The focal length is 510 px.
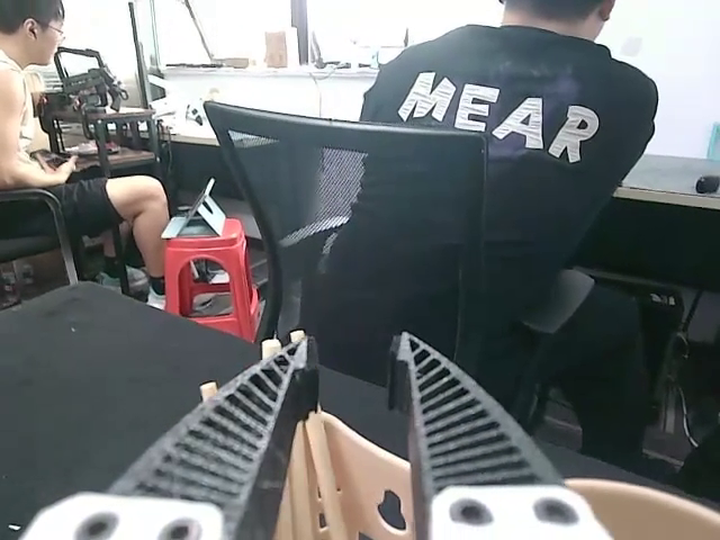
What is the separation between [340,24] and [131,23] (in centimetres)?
86.3

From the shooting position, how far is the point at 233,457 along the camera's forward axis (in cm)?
9.0

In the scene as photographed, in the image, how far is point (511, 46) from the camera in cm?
71.6

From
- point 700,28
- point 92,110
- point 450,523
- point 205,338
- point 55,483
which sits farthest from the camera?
point 92,110

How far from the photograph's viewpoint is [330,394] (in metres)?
0.41

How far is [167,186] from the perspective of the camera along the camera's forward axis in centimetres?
200.2

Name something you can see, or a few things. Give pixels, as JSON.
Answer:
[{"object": "basket wall", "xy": [366, 464]}]

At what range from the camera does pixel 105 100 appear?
1.84 m

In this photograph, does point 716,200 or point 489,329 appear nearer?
point 489,329

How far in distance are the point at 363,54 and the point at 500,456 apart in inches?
83.87

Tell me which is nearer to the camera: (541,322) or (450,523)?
(450,523)

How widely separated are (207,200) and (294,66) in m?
0.79

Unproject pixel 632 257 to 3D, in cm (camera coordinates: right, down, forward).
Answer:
(73.0, -1.5, 134.1)

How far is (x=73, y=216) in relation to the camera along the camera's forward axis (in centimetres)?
153.1

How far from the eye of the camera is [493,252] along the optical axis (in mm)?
689

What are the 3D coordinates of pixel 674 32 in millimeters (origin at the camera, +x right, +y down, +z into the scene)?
(924, -665, 1467)

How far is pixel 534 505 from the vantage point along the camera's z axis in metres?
0.08

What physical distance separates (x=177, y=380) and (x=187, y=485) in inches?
14.67
